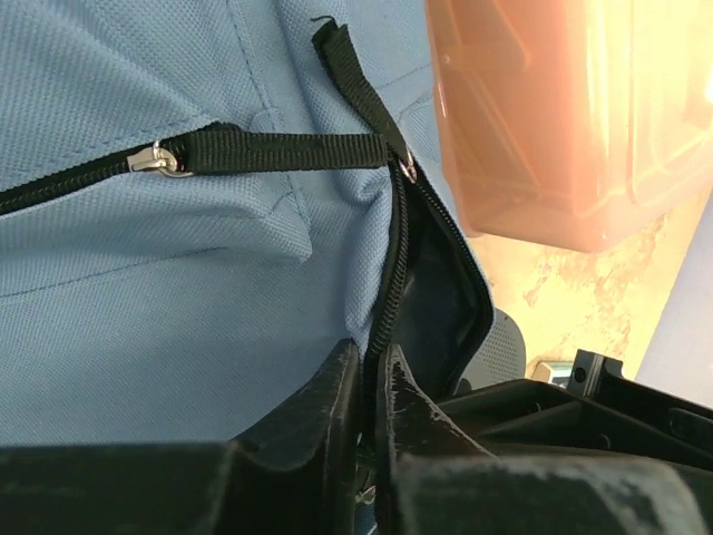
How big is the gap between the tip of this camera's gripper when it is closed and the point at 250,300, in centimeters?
5.2

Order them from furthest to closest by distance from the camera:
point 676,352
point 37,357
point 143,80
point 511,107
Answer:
point 676,352 > point 511,107 > point 37,357 > point 143,80

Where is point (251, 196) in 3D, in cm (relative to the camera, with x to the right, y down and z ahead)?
(-3.4, -2.3, 16.0)

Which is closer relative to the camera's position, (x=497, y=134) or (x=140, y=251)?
(x=140, y=251)

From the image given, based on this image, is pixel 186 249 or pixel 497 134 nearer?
pixel 186 249

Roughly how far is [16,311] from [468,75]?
227mm

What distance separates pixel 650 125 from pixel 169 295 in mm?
231

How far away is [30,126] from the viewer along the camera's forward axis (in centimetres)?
14.3

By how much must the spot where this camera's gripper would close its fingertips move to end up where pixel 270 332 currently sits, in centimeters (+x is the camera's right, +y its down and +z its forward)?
(-3.6, -0.2, 2.8)

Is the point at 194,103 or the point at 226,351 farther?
the point at 226,351

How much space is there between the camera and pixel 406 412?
3.46 inches

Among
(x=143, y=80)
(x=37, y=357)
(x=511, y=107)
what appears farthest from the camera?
(x=511, y=107)

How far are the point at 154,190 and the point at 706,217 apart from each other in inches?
35.41

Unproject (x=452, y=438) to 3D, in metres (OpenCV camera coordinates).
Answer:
(0.016, 0.028, 0.077)

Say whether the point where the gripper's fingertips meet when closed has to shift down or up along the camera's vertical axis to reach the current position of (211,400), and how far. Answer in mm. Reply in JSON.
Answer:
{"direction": "down", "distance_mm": 24}

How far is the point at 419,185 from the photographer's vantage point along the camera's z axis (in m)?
0.169

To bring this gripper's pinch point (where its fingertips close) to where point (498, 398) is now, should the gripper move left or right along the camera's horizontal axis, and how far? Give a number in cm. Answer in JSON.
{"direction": "right", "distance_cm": 4.7}

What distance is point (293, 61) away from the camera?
0.162m

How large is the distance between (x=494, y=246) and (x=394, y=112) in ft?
1.179

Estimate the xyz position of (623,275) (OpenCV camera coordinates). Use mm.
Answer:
(382, 12, 655)

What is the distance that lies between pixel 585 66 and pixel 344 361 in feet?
0.577

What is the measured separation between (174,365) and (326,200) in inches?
3.12

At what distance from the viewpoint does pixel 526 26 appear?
0.705ft

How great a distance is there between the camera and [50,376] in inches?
6.64

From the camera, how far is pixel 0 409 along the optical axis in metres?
0.168

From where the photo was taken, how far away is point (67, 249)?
158 millimetres

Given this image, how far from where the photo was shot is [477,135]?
0.272 m
